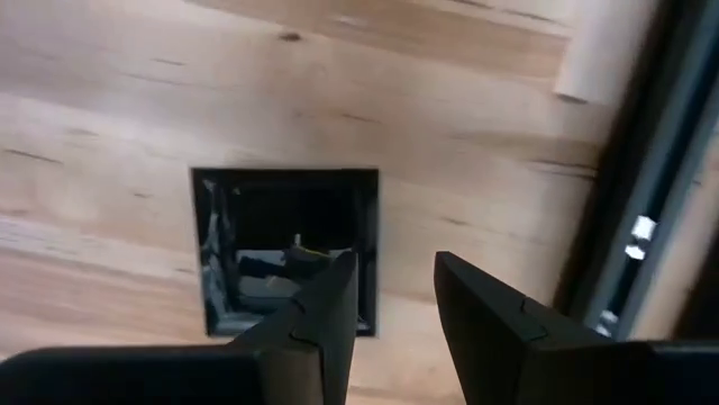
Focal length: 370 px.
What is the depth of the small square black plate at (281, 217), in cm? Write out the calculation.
Physical span ~ 6.9 cm
Edge pixels: (200, 252), (376, 252)
Apparent span = 376 - 200 = 176 px
Depth = focal length * physical span / apparent span = 370 * 6.9 / 176 = 14.5 cm
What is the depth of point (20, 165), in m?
0.13
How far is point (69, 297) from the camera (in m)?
0.14
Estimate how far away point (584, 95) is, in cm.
13.4
